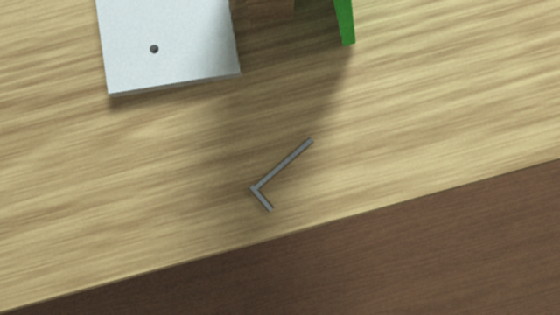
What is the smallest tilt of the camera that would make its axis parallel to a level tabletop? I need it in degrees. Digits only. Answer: 86
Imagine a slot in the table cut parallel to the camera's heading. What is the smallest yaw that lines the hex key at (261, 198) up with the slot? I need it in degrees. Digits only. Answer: 49
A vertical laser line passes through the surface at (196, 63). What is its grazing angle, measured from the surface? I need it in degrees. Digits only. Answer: 90
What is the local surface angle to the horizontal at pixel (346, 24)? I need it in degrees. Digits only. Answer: 90
